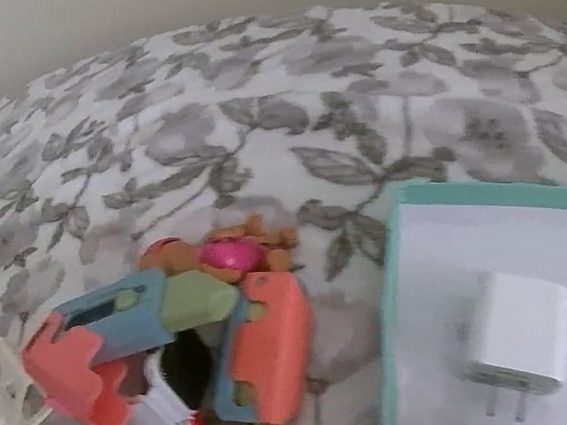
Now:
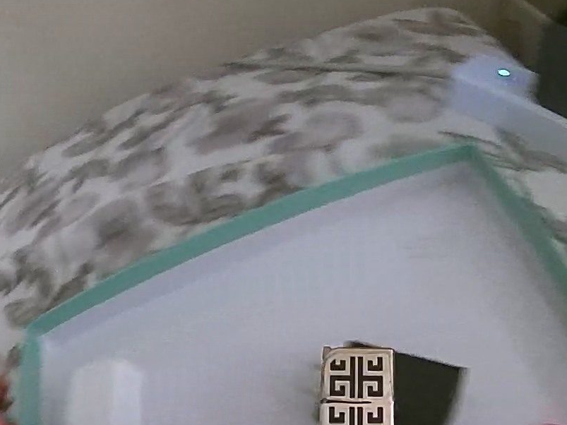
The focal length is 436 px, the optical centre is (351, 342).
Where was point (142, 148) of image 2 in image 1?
[497, 62]
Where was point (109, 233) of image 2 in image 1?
[482, 131]
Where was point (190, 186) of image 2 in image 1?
out of view
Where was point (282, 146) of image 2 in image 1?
out of view
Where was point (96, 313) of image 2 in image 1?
[489, 213]
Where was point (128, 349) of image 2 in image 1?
[527, 272]
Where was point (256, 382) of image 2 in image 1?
out of view
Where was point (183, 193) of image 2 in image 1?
out of view
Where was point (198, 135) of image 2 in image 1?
out of view
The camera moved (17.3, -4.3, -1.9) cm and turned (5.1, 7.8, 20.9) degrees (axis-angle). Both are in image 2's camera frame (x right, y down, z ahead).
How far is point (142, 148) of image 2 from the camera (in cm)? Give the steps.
Same point in image 1: (497, 62)
Lens distortion: too large to triangulate
Depth ≈ 31.3 cm
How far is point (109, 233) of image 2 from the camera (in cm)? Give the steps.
Same point in image 1: (482, 131)
Lens distortion: too large to triangulate
Depth ≈ 27.1 cm
